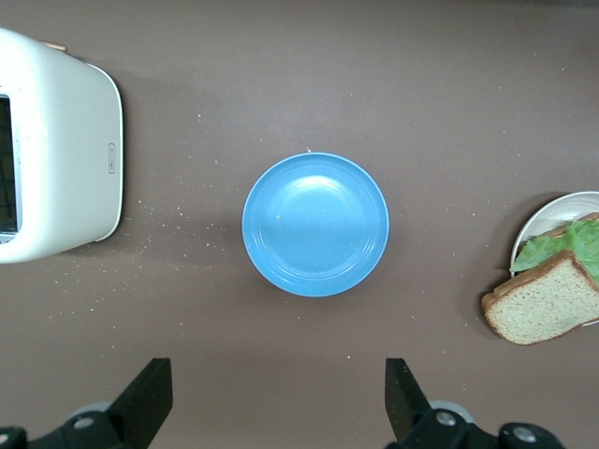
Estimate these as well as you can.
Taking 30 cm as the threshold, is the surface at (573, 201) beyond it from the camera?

yes

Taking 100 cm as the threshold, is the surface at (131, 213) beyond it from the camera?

no

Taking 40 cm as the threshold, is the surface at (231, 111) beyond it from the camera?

yes

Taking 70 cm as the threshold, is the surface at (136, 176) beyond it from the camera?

no

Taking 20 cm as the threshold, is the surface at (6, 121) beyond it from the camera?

yes

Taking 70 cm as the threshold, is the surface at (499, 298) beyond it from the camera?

no

